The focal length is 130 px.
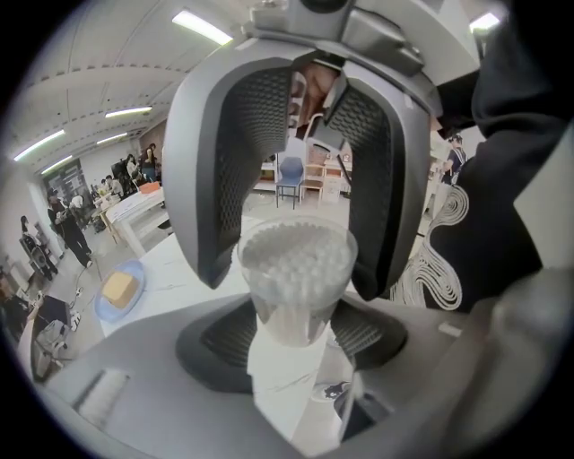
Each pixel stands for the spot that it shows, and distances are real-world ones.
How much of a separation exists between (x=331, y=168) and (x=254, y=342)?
2.637 meters

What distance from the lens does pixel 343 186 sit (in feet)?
9.221

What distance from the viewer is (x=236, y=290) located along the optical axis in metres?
0.320

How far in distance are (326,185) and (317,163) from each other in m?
0.808

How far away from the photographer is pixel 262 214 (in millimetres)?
2161

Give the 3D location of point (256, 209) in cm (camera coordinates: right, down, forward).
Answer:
(-56.4, -33.1, 232.0)

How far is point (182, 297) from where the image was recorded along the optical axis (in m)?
0.283

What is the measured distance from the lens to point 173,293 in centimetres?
28.6

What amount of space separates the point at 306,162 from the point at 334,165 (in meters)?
0.527

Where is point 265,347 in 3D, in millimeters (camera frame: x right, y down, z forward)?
(-48, 236, 213)

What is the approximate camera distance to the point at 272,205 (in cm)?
243.2

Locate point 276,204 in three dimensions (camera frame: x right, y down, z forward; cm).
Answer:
(-22.5, -42.4, 242.0)

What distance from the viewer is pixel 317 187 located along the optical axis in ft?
7.102

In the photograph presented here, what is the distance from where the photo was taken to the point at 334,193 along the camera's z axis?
8.380 ft

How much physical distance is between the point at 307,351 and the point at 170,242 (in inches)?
24.37

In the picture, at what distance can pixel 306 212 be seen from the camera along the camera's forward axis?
88.57 inches

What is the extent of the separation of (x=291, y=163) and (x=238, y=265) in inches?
89.84
